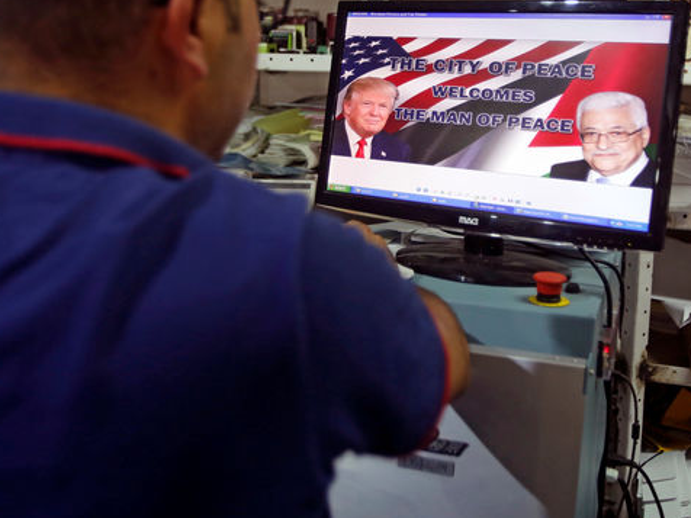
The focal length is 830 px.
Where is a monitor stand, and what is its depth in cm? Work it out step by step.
Position in the image: (478, 261)
Edges: (397, 254), (566, 269)
Apparent span = sqrt((566 - 397)^2 + (269 - 254)^2) = 170 px
Actual span ≈ 22.0 cm
Depth = focal length * actual span / apparent span = 830 * 22.0 / 170 = 107.4 cm
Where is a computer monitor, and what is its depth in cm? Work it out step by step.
Position in the image: (504, 125)
Edges: (327, 128), (675, 122)
Apparent span = sqrt((675 - 327)^2 + (128 - 122)^2) = 348 px
Actual span ≈ 44.0 cm
Depth = focal length * actual span / apparent span = 830 * 44.0 / 348 = 104.9 cm
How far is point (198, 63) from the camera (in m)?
0.644
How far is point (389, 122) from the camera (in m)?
1.115
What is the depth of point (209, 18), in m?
0.647
